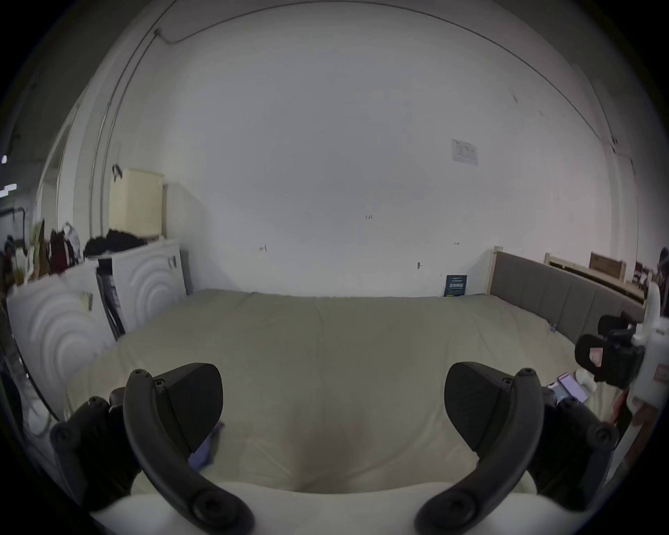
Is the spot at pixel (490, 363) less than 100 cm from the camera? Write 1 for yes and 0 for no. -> 1
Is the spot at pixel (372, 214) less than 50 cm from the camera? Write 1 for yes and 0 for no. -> 0
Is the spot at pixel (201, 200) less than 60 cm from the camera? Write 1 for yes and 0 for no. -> 0
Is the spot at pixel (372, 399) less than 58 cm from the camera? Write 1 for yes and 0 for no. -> 1
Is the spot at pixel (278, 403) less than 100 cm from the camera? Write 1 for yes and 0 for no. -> 1
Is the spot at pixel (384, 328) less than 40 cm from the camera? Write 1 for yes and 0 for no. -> 0
